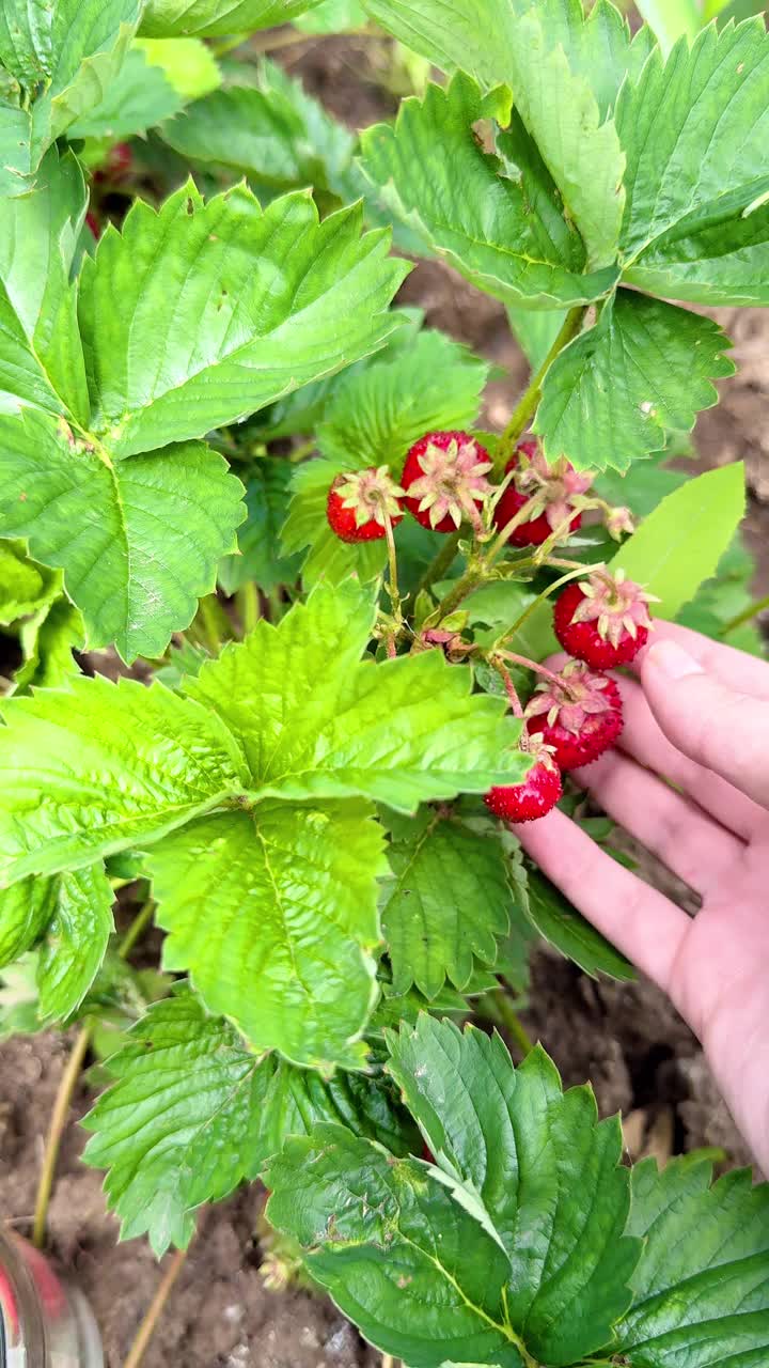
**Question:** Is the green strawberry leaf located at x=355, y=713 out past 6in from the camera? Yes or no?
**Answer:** Yes

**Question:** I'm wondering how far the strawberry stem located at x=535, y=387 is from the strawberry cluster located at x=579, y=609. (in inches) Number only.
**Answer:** 1.7

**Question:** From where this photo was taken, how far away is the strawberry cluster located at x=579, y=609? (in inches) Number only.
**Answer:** 9.9

